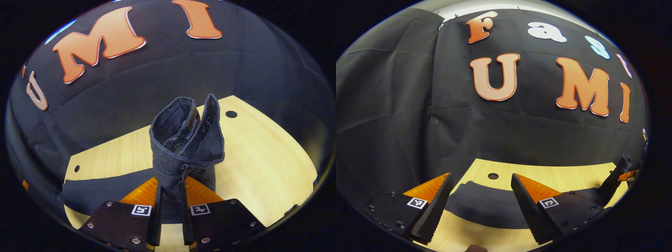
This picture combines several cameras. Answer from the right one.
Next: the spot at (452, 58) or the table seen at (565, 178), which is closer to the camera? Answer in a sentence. Between the spot at (452, 58) and the table seen at (565, 178), the one closer to the camera is the table seen at (565, 178).
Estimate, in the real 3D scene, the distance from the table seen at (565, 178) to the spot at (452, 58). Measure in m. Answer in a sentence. Between the table seen at (565, 178) and the spot at (452, 58), the distance is 1.126 m.
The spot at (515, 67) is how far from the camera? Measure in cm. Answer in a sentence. From the lens, the spot at (515, 67) is about 56.6 cm away.
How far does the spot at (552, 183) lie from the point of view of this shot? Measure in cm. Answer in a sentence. Seen from the camera, the spot at (552, 183) lies at a depth of 48.0 cm.
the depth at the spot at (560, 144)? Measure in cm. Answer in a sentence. In camera coordinates, the spot at (560, 144) has a depth of 59.2 cm.
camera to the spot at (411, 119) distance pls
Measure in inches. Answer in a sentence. The depth of the spot at (411, 119) is 18.6 in.
